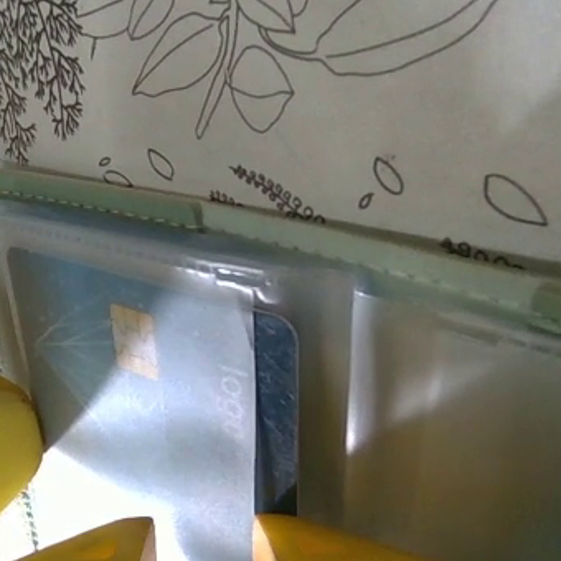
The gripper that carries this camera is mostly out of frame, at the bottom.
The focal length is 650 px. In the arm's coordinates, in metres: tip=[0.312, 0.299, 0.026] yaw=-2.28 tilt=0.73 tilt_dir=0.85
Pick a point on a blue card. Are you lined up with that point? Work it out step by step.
Blue card: pixel (278, 401)
Going straight down, the gripper lands at: (243, 515)
Error right in the image ≈ 0.005 m
Error up in the image ≈ 0.023 m
Image right, in the arm's axes = (cos(yaw), sin(yaw)) = (cos(-2.28), sin(-2.28)) = (-0.651, -0.759)
Image up, in the arm's axes = (-sin(yaw), cos(yaw)) = (0.759, -0.651)
Move = error right × image right + error up × image up = 0.005 × (-0.651, -0.759) + 0.023 × (0.759, -0.651) = (0.014, -0.019) m
Goal = tip + move = (0.312, 0.299) + (0.014, -0.019) = (0.326, 0.280) m
Distance to move = √(0.014² + (-0.019)²) = 0.024 m
Lined up (within 0.02 m)? 0.024 ≥ 0.02, so no
